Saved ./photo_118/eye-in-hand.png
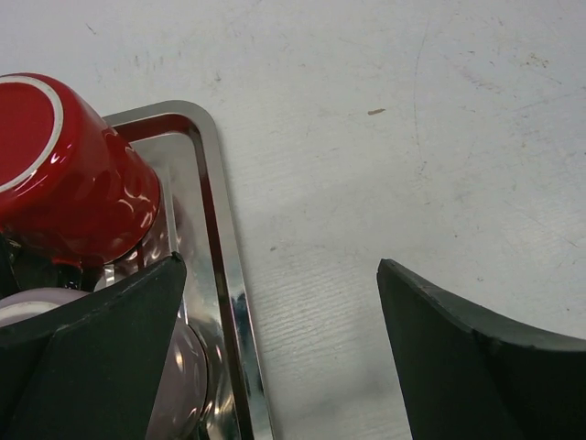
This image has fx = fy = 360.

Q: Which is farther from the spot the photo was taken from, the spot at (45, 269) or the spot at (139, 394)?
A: spot at (45, 269)
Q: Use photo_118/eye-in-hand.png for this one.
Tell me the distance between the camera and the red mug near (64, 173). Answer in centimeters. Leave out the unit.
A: 16.8
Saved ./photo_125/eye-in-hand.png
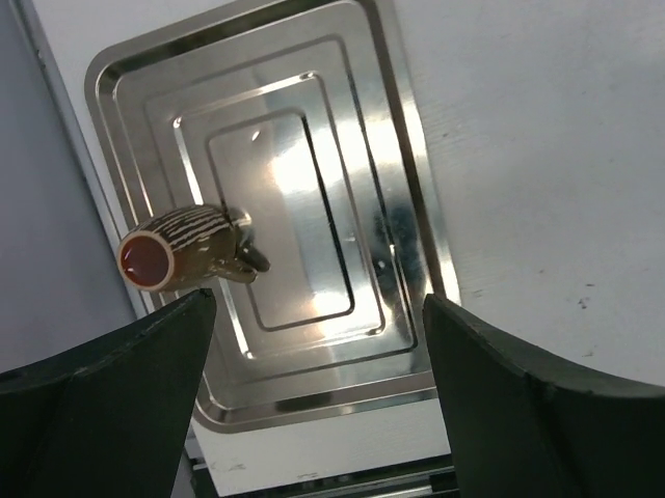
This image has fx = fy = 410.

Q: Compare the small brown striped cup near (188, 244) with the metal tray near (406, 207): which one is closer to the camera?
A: small brown striped cup
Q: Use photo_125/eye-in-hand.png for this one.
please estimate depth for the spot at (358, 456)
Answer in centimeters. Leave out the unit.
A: 37.3
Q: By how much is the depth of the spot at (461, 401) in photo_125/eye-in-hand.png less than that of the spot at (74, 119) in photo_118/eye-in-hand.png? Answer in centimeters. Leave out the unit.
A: 6.6
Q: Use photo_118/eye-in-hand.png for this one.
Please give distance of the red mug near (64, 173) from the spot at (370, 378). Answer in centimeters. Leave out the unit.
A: 18.7
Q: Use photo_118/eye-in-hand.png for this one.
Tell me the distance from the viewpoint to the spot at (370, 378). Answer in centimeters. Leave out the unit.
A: 19.6
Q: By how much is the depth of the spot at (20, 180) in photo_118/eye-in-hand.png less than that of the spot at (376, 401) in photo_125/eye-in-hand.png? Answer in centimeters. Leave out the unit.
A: 19.6
